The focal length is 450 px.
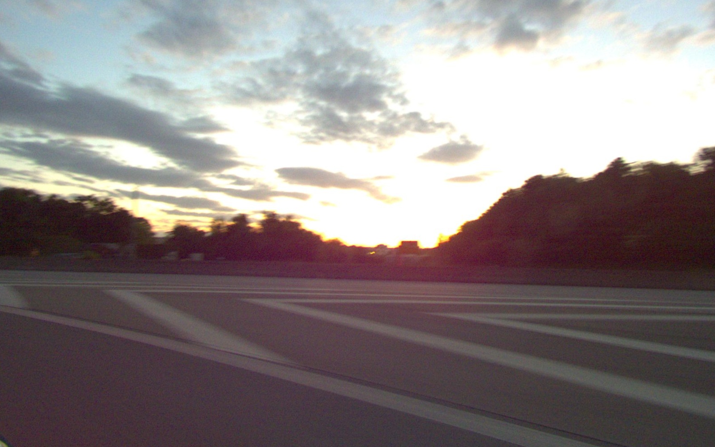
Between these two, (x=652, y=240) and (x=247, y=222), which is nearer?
(x=652, y=240)

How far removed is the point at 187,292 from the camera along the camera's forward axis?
11189 millimetres

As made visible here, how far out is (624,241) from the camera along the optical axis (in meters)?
49.9

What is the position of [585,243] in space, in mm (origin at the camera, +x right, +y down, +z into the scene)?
(26634, 2308, 52460)

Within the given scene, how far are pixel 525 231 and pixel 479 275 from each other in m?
43.2

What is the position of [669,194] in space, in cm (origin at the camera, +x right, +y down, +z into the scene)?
(3492, -319, 5037)

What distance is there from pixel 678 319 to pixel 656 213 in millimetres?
50106

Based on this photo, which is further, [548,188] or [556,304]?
[548,188]

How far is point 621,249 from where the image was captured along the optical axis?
50.2 metres

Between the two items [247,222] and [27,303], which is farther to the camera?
[247,222]

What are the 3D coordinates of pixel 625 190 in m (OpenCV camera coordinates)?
(37.45, -4.42, 62.83)

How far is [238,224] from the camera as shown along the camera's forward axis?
70.7 metres

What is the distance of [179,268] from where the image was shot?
2871 centimetres

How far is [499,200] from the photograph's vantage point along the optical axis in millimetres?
75067

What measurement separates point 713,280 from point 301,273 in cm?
2130

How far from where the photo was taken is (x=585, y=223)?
174 feet

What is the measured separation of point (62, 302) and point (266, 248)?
5924 centimetres

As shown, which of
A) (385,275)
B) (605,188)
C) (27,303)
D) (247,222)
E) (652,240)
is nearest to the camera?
(27,303)

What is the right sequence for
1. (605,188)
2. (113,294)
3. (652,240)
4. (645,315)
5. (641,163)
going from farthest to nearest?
1. (641,163)
2. (605,188)
3. (652,240)
4. (113,294)
5. (645,315)

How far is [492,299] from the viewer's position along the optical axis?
1091cm

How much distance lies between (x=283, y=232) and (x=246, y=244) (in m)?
6.19

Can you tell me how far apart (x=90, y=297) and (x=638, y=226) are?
5715 centimetres

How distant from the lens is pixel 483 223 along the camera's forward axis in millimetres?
73948
